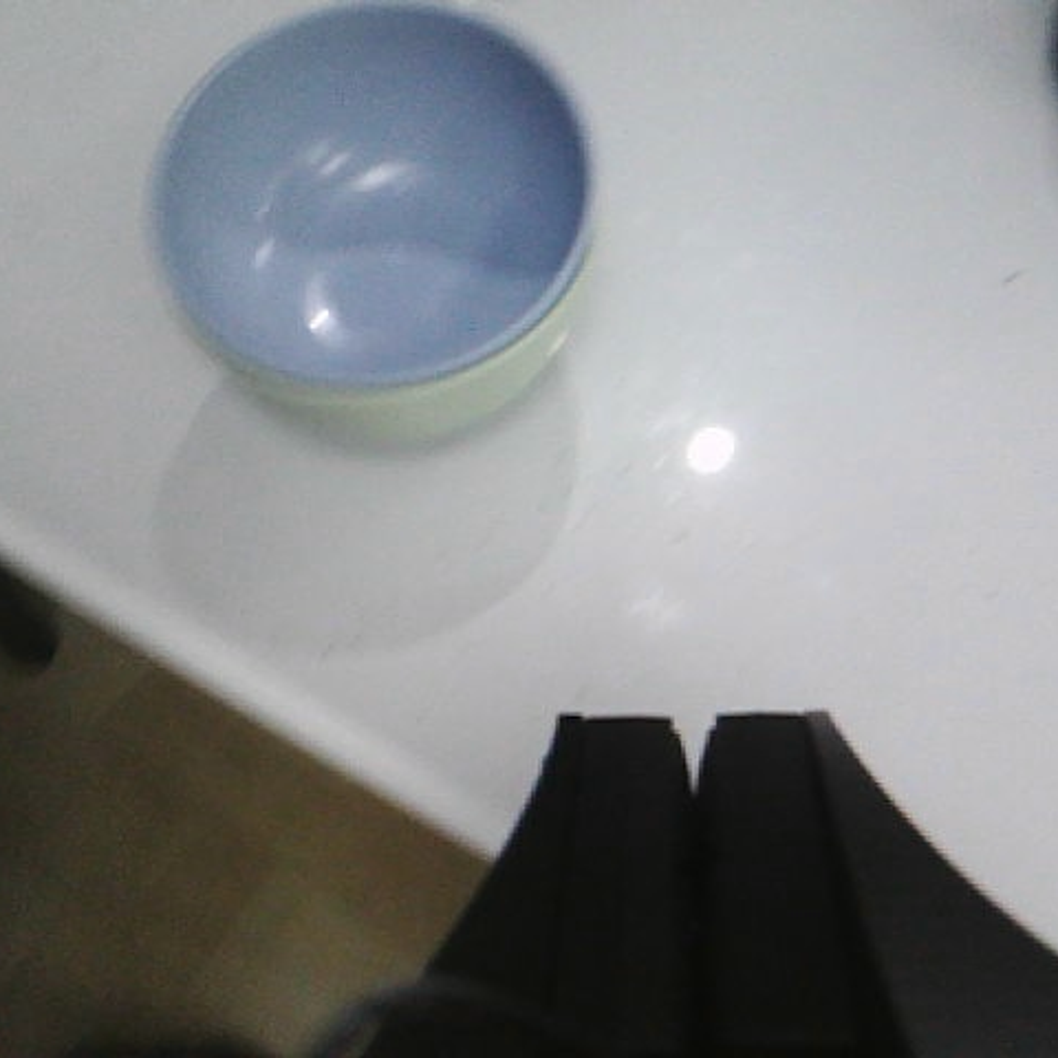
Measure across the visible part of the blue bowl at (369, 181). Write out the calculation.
True span: about 13.1 cm
Edges: (153, 199), (587, 199)
Span in pixels = 587 - 153 = 434 px
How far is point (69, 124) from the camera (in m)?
0.454
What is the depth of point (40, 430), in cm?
37.8
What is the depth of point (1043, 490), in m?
0.376
